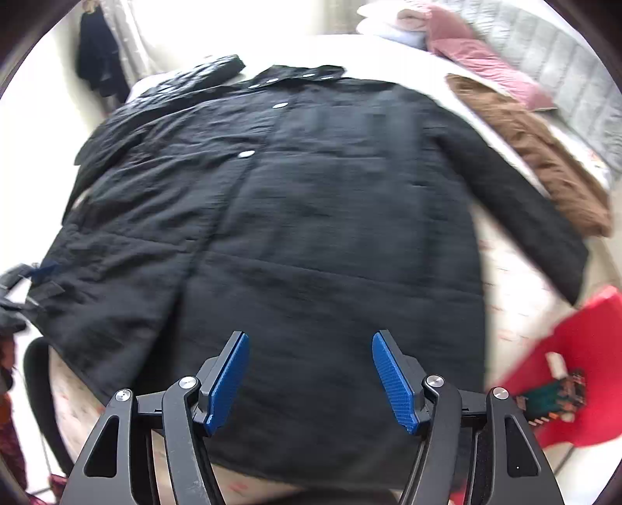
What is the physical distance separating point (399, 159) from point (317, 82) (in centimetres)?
30.9

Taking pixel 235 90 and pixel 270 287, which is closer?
pixel 270 287

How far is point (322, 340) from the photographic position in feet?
0.586

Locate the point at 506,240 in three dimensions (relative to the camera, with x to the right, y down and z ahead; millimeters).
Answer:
(251, -41, 232)

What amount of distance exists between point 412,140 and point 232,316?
13.12 inches

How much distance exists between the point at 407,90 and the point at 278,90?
27.4 centimetres

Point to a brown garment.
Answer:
[537, 151]

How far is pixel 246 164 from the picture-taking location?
28.5 cm

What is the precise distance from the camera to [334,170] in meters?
0.268

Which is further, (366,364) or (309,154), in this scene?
(309,154)

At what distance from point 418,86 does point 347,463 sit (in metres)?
0.777

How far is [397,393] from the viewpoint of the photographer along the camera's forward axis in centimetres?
7.9

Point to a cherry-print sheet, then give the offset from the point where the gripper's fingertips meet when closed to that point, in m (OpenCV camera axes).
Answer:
[513,279], offset (0.235, -0.028, 0.079)

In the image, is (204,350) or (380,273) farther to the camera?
(380,273)

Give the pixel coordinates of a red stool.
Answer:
(599, 363)

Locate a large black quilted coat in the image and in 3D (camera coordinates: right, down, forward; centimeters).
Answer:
(311, 218), at (-0.1, -5.3, 23.3)

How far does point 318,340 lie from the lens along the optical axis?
0.584 feet

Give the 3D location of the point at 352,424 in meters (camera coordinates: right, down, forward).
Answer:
(0.029, 0.109, 0.144)

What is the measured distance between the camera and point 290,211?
23.8cm

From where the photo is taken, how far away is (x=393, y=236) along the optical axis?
8.49 inches

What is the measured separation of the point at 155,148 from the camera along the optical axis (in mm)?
318
